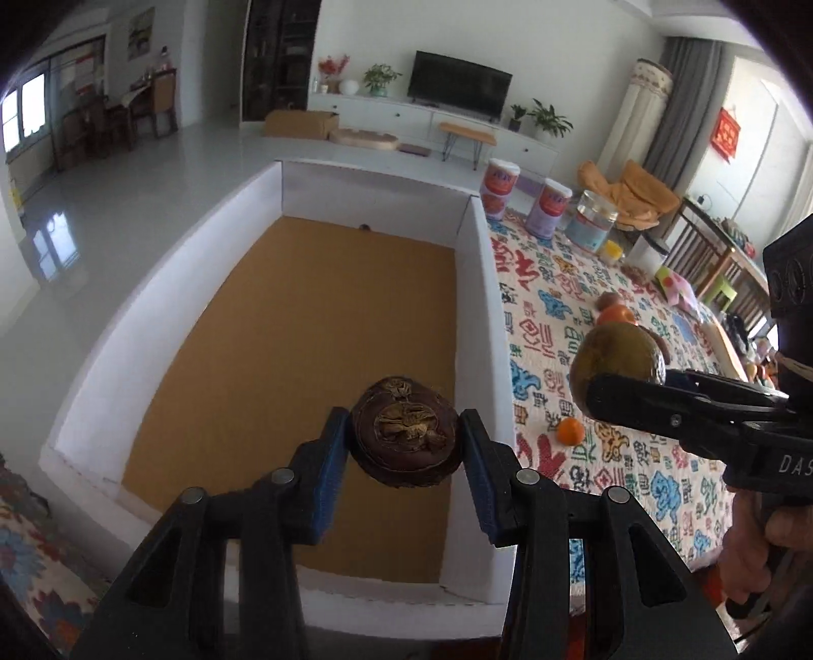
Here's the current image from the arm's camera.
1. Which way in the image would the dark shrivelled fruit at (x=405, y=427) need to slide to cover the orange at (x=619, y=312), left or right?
right
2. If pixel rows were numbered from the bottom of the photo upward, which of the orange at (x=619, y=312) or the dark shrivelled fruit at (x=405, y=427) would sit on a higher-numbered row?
the orange
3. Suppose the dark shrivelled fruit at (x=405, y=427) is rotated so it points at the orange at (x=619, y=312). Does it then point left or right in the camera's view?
right
